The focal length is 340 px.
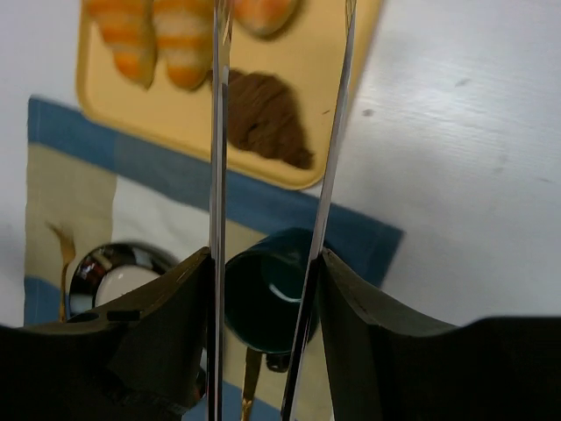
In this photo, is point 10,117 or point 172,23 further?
point 10,117

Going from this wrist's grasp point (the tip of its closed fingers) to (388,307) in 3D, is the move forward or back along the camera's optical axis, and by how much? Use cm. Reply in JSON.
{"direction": "back", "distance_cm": 6.7}

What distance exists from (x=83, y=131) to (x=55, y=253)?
0.185 m

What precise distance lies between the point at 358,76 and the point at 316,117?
0.048 m

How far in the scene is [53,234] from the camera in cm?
46.5

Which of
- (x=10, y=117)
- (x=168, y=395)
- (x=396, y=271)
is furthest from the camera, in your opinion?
(x=10, y=117)

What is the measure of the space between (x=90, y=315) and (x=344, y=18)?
11.58 inches

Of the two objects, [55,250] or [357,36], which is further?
[55,250]

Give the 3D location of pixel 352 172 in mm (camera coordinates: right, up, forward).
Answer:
(65, 39, 308)

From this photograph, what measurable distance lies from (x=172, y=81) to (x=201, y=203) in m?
0.123

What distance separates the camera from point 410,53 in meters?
0.273

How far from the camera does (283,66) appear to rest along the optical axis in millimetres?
309

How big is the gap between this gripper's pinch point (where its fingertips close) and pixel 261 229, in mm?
199

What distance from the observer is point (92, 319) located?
0.232ft

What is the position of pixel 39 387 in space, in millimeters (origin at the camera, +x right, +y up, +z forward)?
(-33, -23, 46)

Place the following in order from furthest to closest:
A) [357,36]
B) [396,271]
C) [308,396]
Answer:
[308,396]
[396,271]
[357,36]

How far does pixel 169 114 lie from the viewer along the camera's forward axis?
361mm

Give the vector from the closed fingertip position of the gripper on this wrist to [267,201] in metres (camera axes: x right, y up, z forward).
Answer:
(-0.006, 0.031, 0.187)

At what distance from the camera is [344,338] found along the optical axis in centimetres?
8.8

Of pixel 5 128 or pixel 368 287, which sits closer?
pixel 368 287

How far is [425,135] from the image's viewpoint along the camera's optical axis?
0.281 m

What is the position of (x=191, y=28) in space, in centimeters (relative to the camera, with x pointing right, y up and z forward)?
(-7.9, 16.5, 30.1)

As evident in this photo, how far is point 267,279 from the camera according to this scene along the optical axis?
0.352m

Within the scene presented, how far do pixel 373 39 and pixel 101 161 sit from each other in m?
0.324

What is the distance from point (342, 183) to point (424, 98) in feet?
0.317

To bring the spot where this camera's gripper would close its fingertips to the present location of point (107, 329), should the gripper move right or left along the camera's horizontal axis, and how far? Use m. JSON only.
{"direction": "left", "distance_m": 0.024}

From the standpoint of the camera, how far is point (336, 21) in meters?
0.285
